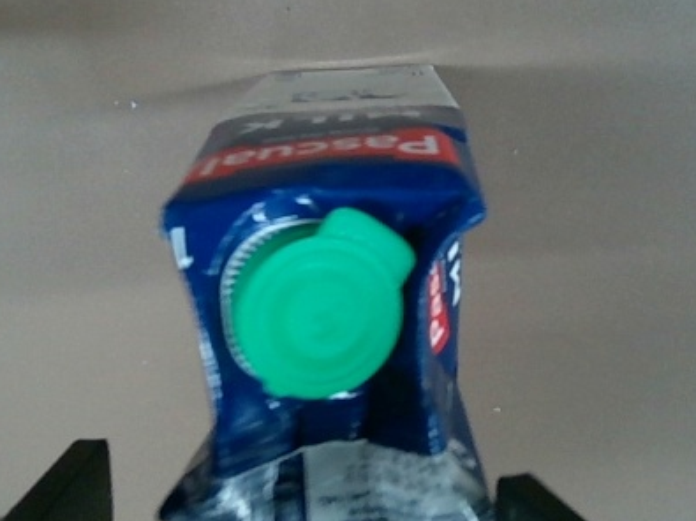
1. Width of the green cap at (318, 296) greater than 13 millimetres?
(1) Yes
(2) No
(1)
